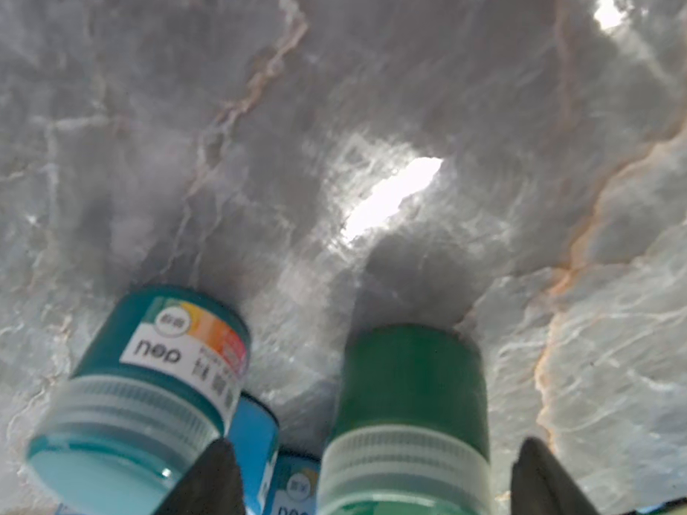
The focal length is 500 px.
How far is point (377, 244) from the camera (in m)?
0.098
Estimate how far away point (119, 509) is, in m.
0.099
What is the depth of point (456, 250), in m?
0.096
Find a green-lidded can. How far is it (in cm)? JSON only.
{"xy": [404, 500], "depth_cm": 8.4}
